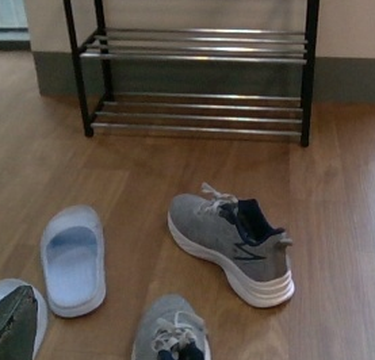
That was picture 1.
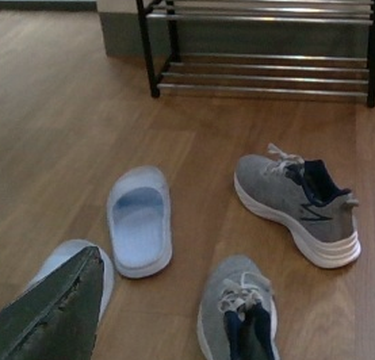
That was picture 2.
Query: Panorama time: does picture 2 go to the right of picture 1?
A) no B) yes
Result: A) no
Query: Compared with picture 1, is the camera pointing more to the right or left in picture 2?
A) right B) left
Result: B) left
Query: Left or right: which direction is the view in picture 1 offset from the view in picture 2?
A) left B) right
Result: B) right
